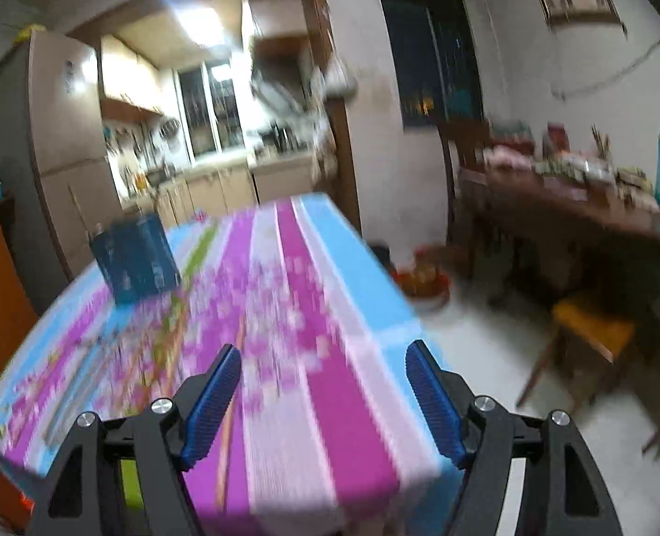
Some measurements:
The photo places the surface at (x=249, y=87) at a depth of 3.00 metres.
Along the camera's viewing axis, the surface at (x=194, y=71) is 2.71 metres out.
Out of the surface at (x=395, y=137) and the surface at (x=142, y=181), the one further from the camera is the surface at (x=142, y=181).
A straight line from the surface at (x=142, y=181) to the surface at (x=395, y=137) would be 2.60 metres long.
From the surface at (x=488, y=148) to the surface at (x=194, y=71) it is 3.47 metres.
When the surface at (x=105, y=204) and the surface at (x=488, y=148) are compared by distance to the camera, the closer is the surface at (x=105, y=204).
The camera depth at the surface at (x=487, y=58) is 1.50 metres.
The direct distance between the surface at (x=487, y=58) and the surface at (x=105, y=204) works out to 2.68 metres.
